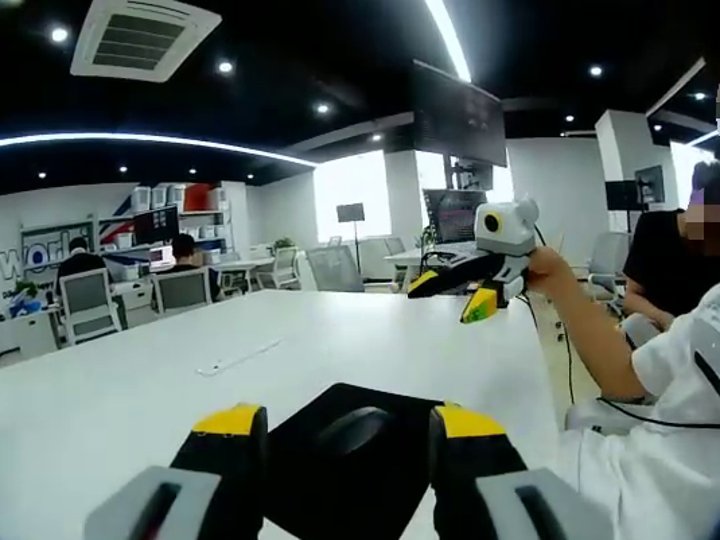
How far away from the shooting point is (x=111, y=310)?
1524 millimetres

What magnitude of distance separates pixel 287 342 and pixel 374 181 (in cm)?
516.8

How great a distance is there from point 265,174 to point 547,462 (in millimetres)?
6709

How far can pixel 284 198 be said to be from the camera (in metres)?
6.215

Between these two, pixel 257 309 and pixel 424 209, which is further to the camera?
pixel 424 209

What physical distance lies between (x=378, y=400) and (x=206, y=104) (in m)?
3.844

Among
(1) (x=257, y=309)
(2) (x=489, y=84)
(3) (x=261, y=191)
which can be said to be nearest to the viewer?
(1) (x=257, y=309)

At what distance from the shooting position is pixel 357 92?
3.215 meters

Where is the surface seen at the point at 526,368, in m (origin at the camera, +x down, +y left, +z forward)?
(0.163, -0.282, 0.397)

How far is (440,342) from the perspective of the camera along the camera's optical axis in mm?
564

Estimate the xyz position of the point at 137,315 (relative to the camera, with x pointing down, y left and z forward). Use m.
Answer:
(0.403, 1.979, 1.939)

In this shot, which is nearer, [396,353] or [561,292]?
[561,292]

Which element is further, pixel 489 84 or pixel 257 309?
pixel 489 84

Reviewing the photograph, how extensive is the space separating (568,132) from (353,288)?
4.295 m

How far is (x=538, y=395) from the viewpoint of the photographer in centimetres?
31.6

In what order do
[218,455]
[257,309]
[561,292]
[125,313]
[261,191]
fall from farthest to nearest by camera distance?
[261,191] > [125,313] > [257,309] > [561,292] > [218,455]

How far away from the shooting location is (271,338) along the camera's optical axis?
26.03 inches

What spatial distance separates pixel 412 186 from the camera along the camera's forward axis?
5098 mm

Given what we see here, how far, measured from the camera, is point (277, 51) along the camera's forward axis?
6.932 ft

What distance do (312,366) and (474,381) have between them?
0.288m

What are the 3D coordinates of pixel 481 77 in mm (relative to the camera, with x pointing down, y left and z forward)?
(-2279, -1460, 2568)

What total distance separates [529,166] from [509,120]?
2.660ft

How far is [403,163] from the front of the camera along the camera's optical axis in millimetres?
5125
